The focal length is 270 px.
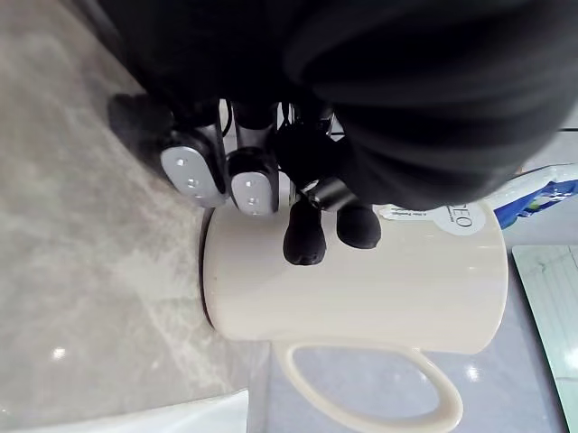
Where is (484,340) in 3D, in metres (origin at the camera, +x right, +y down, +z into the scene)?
(0.074, 0.045, 0.107)

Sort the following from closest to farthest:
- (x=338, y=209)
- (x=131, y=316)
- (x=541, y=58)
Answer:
(x=541, y=58) → (x=131, y=316) → (x=338, y=209)

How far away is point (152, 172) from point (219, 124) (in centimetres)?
2.5

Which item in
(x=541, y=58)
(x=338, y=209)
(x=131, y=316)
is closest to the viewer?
(x=541, y=58)

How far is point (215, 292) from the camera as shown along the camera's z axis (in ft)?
0.352

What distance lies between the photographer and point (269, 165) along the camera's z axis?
8.6 centimetres

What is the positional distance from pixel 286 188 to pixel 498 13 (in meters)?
0.086

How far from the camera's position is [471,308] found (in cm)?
10.3

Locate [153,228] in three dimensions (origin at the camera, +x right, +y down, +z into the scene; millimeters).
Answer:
(-38, 1, 74)

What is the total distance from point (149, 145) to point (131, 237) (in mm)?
25

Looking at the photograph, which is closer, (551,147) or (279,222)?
(279,222)

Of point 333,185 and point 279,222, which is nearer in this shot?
point 333,185

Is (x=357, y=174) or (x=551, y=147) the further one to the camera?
(x=551, y=147)

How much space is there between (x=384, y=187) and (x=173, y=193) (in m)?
0.066

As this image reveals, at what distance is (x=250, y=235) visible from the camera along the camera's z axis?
0.112 meters

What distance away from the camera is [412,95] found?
1.80 inches

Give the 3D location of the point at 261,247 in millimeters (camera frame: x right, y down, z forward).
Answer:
(-14, 9, 110)

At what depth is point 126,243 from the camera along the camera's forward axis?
63 mm

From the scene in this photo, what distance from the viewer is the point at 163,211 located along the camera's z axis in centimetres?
7.9

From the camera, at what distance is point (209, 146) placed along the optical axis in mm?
80

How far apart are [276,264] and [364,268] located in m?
0.034

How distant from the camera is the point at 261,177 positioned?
0.085m

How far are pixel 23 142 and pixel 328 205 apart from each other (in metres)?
0.068
